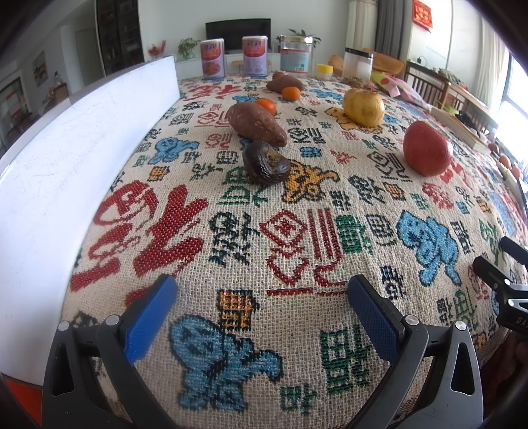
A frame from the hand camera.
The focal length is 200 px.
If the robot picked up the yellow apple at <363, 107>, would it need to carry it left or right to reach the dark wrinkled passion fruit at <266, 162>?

Left.

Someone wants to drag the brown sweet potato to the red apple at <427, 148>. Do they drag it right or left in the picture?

Right.

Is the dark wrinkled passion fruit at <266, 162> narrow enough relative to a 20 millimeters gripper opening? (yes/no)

No.

